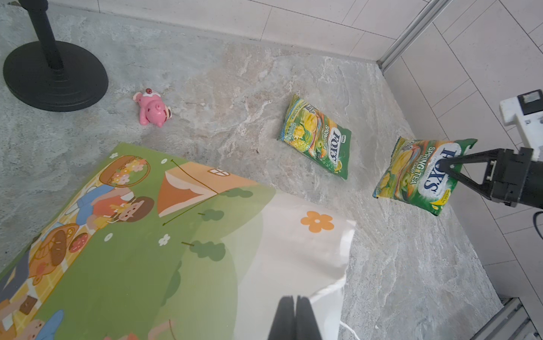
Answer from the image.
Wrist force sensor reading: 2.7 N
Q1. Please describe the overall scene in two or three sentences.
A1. An illustrated mat lies on a grey, stone-patterned floor beside a tiled wall, with a small pink figure and a snack packet resting on the floor nearby. On the right, a robotic gripper holds a second, similar packet. A stand with a round base is at the upper left, and the dark tips of another gripper are visible at the bottom edge.

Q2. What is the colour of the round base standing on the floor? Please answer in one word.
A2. Black

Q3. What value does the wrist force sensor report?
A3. The wrist force sensor reports 2.7 N.

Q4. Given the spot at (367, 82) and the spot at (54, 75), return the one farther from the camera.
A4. spot at (367, 82)

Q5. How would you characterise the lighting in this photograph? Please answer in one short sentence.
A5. The scene is lit by soft, fairly even light.

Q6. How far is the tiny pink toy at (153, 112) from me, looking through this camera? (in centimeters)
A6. 41.1

